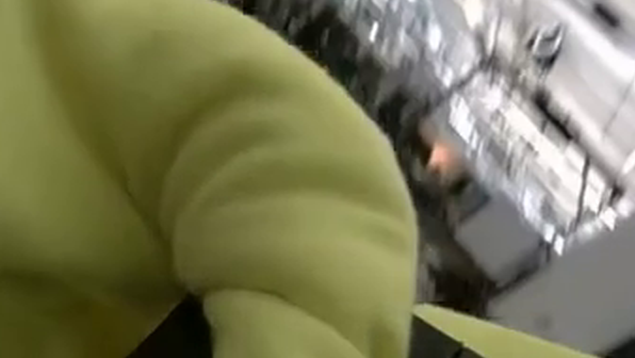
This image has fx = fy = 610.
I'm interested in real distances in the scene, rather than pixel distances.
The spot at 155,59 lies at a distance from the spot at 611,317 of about 425 centimetres.
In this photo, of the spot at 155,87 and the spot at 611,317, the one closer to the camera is the spot at 155,87.
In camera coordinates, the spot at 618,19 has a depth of 377 centimetres.
